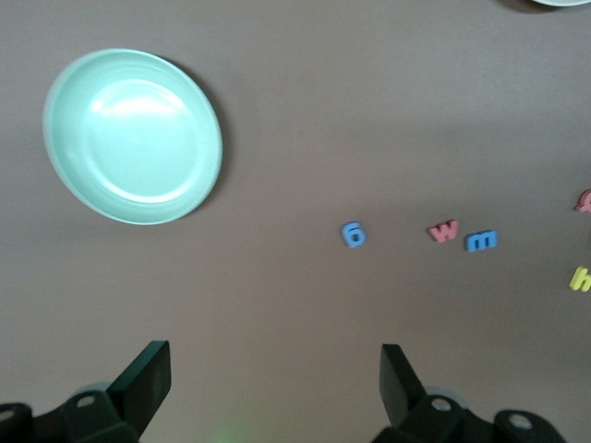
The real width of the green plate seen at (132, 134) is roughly 7.8 in.
